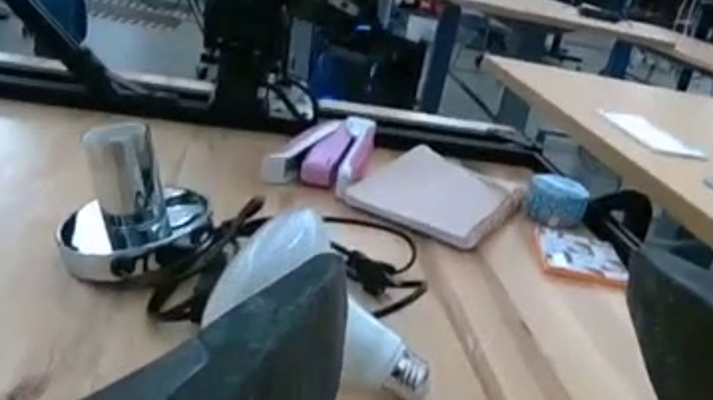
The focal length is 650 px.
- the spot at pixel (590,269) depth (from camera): 53.8 cm
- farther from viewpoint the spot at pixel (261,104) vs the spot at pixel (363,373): the spot at pixel (261,104)
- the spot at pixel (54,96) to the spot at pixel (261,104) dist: 21.0 cm
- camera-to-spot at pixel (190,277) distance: 42.0 cm
